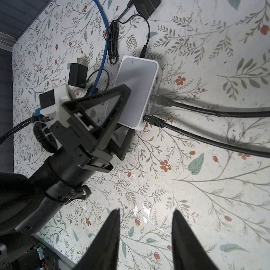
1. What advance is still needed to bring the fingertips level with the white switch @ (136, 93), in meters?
0.188 meters
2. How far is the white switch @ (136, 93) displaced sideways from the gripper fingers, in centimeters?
1.3 centimeters left
